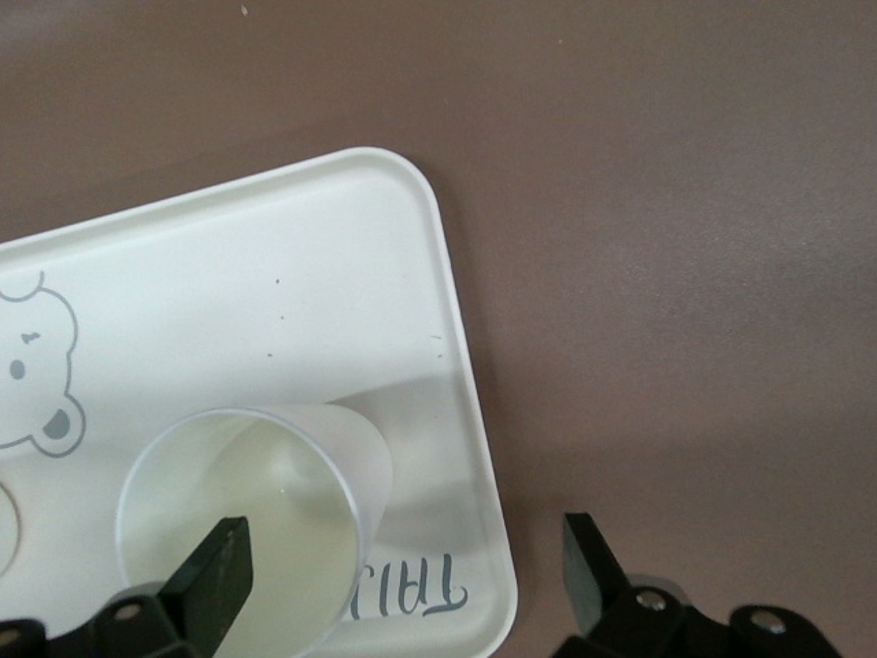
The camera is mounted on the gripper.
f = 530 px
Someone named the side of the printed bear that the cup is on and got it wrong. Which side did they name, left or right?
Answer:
Left
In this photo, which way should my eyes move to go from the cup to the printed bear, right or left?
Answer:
Left
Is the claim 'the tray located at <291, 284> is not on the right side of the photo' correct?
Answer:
Yes
